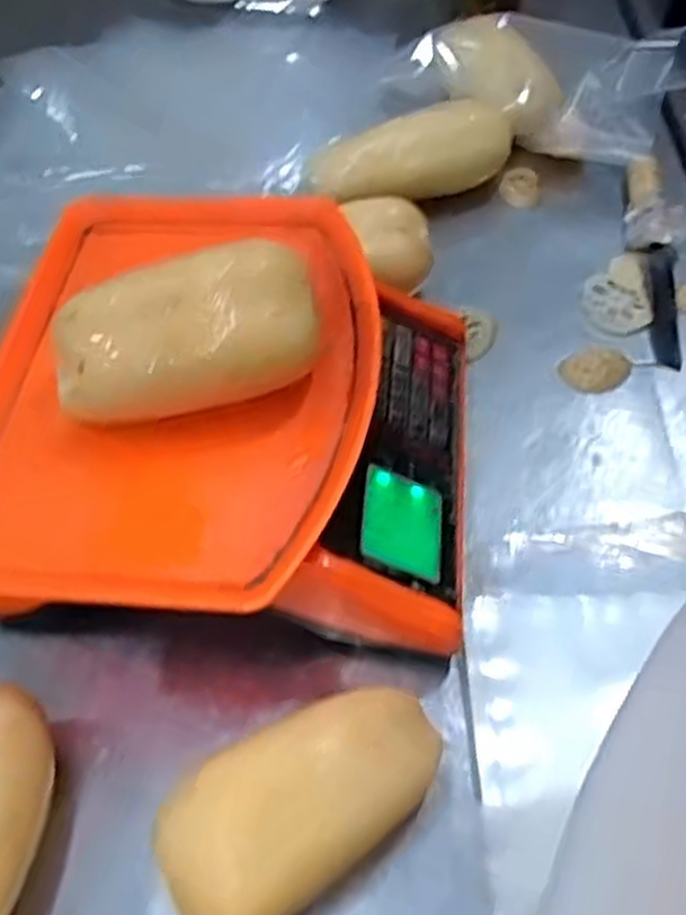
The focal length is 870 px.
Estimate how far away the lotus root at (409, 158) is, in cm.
73.4
